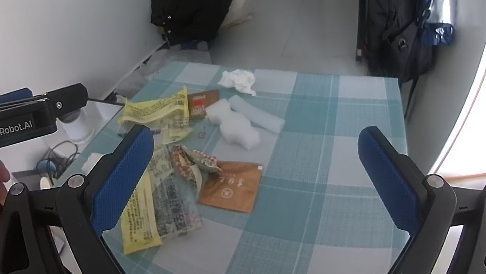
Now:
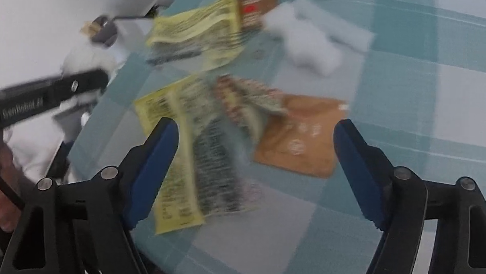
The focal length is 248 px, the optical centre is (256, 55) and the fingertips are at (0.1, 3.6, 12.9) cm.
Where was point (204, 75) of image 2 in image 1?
[163, 146]
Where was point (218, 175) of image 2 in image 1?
[172, 211]
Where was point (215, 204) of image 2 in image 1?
[170, 229]
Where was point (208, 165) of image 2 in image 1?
[164, 204]
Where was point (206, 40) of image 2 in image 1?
[165, 123]
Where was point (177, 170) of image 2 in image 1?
[141, 207]
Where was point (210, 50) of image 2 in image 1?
[167, 130]
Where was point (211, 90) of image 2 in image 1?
[168, 155]
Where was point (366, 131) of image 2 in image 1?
[276, 182]
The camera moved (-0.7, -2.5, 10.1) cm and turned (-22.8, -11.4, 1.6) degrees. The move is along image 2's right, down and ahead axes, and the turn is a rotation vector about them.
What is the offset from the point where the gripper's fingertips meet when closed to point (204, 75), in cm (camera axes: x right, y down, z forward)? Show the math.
Same point in image 1: (163, 146)
Lens distortion: too large to triangulate
Depth by eye ≈ 25.2 cm
Right of the camera = (x − centre x) × depth / focal length = (204 − 256) × 25.2 / 248 = -5.3 cm
Down from the camera = (y − centre y) × depth / focal length = (75 − 55) × 25.2 / 248 = 2.0 cm
Offset = (right, down, depth) − fingertips = (-5.3, 2.0, 25.2) − (0.1, 3.6, 12.9) = (-5.4, -1.6, 12.3) cm
Between the fingers? no
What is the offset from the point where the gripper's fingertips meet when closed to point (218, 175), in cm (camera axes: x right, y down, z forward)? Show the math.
Same point in image 1: (172, 211)
Lens distortion: too large to triangulate
Depth by eye ≈ 17.7 cm
Right of the camera ≈ -3.0 cm
Down from the camera ≈ 9.4 cm
Offset = (right, down, depth) − fingertips = (-3.0, 9.4, 17.7) − (0.1, 3.6, 12.9) = (-3.1, 5.8, 4.8) cm
Between the fingers? no
